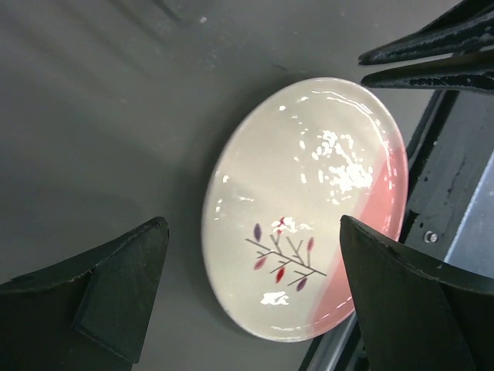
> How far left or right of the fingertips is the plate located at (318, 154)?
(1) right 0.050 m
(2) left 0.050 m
(1)
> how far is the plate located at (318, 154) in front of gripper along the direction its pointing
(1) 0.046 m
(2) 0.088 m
(2)
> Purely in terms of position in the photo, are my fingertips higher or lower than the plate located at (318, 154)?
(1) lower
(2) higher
(1)
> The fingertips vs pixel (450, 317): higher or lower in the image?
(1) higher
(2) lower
(1)
